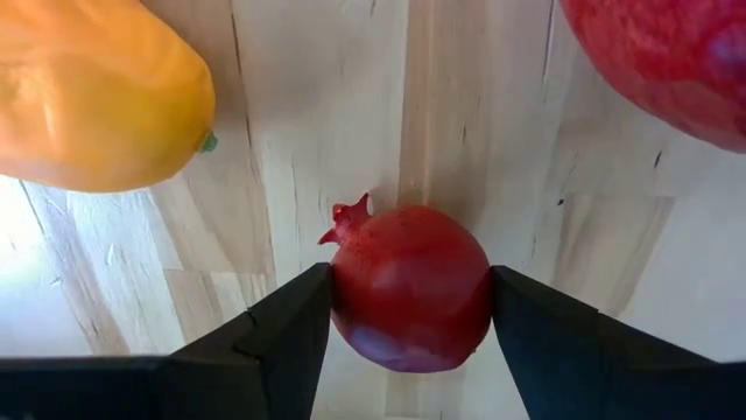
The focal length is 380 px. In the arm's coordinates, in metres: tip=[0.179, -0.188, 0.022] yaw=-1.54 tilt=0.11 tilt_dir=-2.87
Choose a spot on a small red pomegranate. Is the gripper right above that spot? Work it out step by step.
Small red pomegranate: at (409, 288)
Spot straight below the gripper: (411, 279)
Gap right in the picture ≈ -0.003 m
Gap up in the picture ≈ 0.008 m, after correcting for the viewing angle (in raw pixels, the point is below the landing spot)
Picture right, in the arm's axes = (cos(yaw), sin(yaw)) = (cos(-1.54), sin(-1.54)) = (0.031, -1.000)
Picture up, in the arm's axes = (-sin(yaw), cos(yaw)) = (1.000, 0.031)
Move = gap right × picture right + gap up × picture up = -0.003 × (0.031, -1.000) + 0.008 × (1.000, 0.031) = (0.008, 0.003) m
Goal = tip + move = (0.179, -0.188) + (0.008, 0.003) = (0.187, -0.185) m
Distance to move = √(0.008² + 0.003²) = 0.009 m
Lined up (within 0.02 m)? 0.009 < 0.02, so yes
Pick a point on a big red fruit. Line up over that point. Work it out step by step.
Big red fruit: at (664, 58)
Spot straight below the gripper: (411, 279)
Gap right in the picture ≈ 0.028 m
Gap up in the picture ≈ 0.062 m
Picture right, in the arm's axes = (cos(yaw), sin(yaw)) = (cos(-1.54), sin(-1.54)) = (0.031, -1.000)
Picture up, in the arm's axes = (-sin(yaw), cos(yaw)) = (1.000, 0.031)
Move = gap right × picture right + gap up × picture up = 0.028 × (0.031, -1.000) + 0.062 × (1.000, 0.031) = (0.063, -0.026) m
Goal = tip + move = (0.179, -0.188) + (0.063, -0.026) = (0.242, -0.214) m
Distance to move = √(0.063² + (-0.026)²) = 0.068 m
Lined up before moving (within 0.02 m)? 0.068 ≥ 0.02, so no
